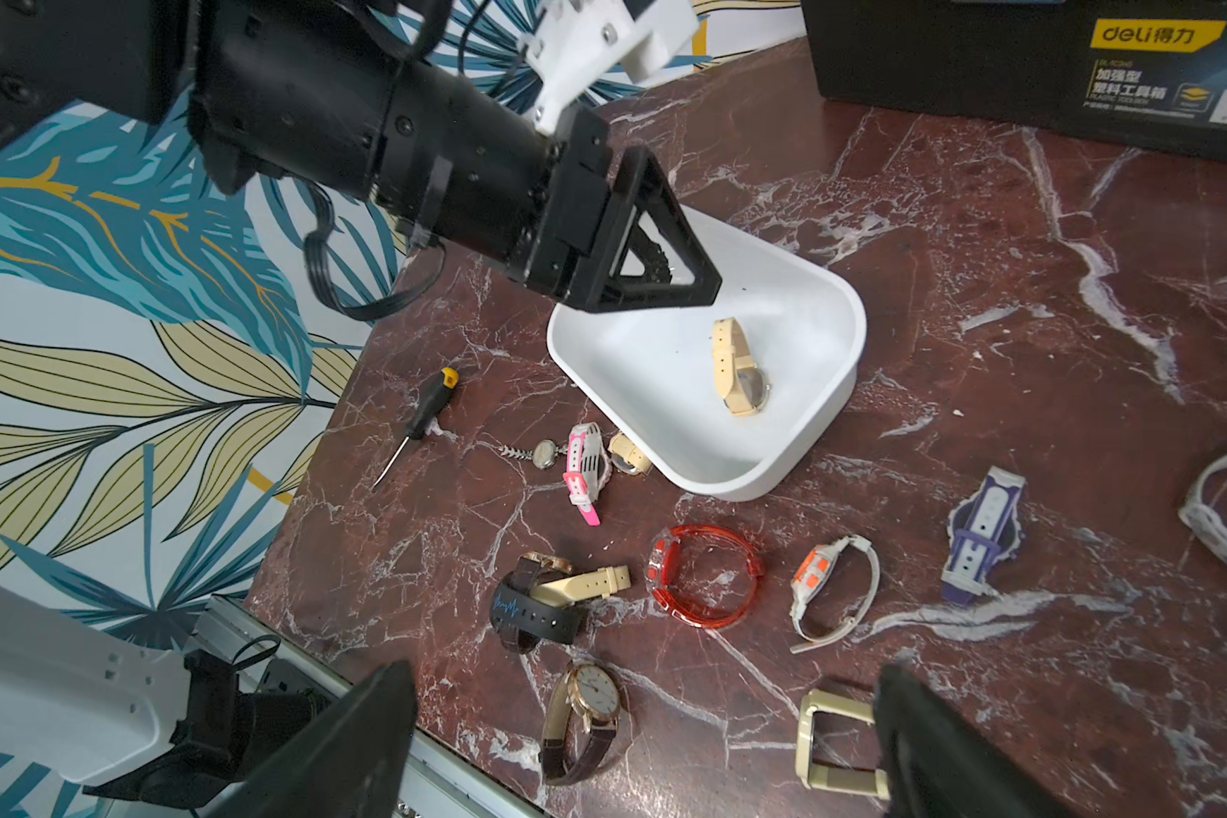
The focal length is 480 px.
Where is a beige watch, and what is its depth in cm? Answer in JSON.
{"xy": [738, 377], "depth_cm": 34.1}
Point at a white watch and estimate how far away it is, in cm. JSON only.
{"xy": [813, 574], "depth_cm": 27.8}
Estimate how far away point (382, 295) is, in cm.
80.7
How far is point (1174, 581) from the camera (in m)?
0.231
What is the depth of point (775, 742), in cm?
28.3
